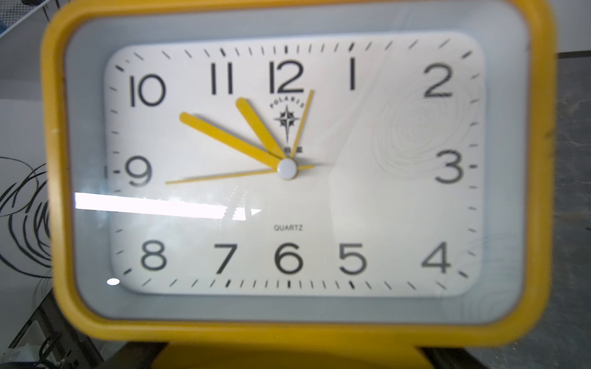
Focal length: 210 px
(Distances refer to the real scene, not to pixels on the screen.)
pixel (153, 270) to pixel (370, 48) dist: 4 inches
depth of pixel (412, 100): 3 inches
viewer distance to pixel (134, 350): 3 inches
distance from camera to pixel (316, 225): 3 inches
viewer distance to pixel (101, 30): 3 inches
pixel (153, 270) camera distance: 3 inches
